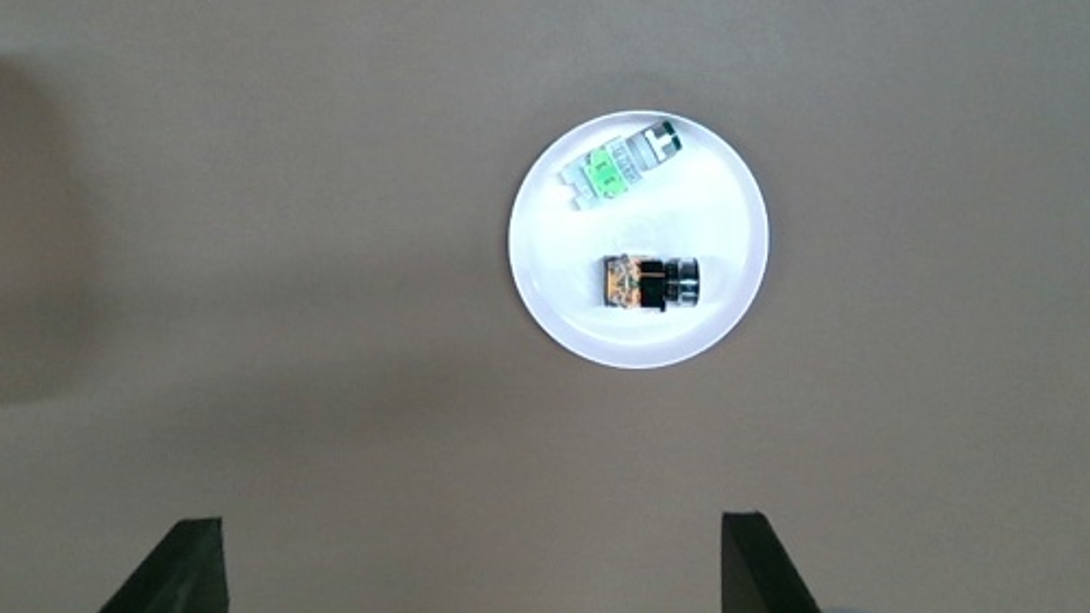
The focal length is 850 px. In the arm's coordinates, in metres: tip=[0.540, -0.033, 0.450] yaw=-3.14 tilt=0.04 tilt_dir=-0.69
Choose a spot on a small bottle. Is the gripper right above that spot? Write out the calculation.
Small bottle: at (637, 280)
Where the gripper would land: (524, 249)
Offset right in the picture ≈ 0.080 m
Offset up in the picture ≈ -0.020 m
Picture right, in the arm's axes = (cos(yaw), sin(yaw)) = (cos(-3.14), sin(-3.14)) = (-1.000, -0.002)
Picture up, in the arm's axes = (-sin(yaw), cos(yaw)) = (0.002, -1.000)
Move = offset right · picture right + offset up · picture up = 0.080 · (-1.000, -0.002) + (-0.020) · (0.002, -1.000) = (-0.080, 0.020) m
Target = tip + move = (0.540, -0.033) + (-0.080, 0.020) = (0.460, -0.013) m
Length of the move = √((-0.080)² + 0.020²) = 0.082 m
Lined up (within 0.02 m)? 0.082 ≥ 0.02, so no
